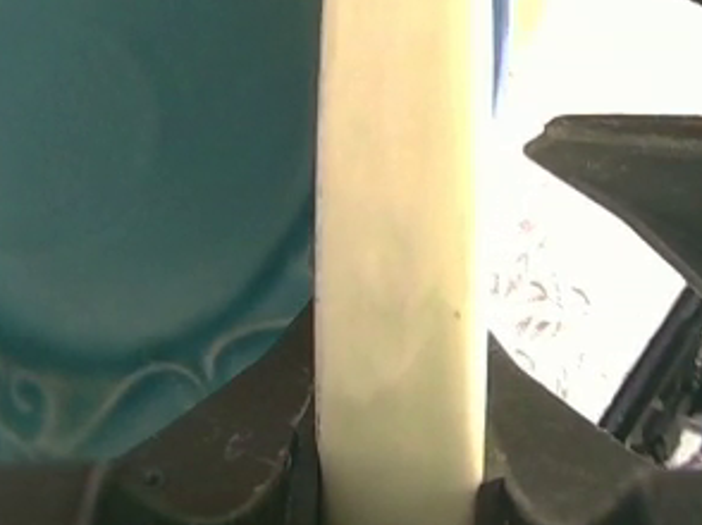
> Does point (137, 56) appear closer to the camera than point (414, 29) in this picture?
no
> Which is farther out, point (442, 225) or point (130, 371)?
point (130, 371)
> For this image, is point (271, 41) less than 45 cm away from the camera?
yes
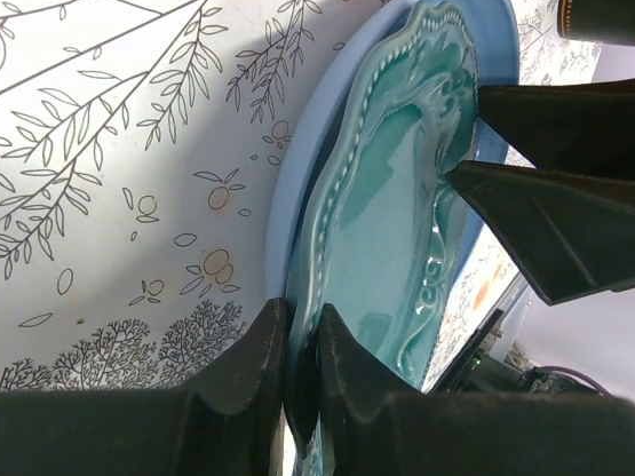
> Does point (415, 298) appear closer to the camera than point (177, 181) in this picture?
no
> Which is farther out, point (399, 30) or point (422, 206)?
point (422, 206)
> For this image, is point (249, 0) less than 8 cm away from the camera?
no
